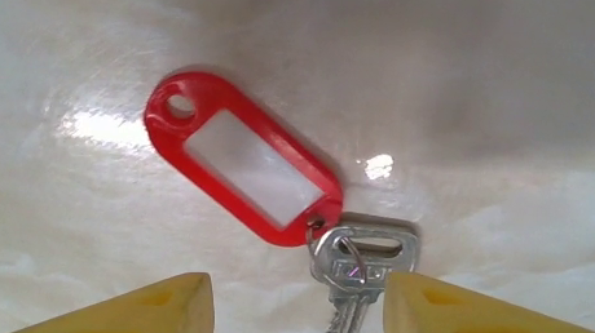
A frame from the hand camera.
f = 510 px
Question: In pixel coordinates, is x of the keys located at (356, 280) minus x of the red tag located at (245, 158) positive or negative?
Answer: positive

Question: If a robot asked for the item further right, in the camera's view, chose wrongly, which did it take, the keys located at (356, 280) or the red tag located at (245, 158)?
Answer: the red tag

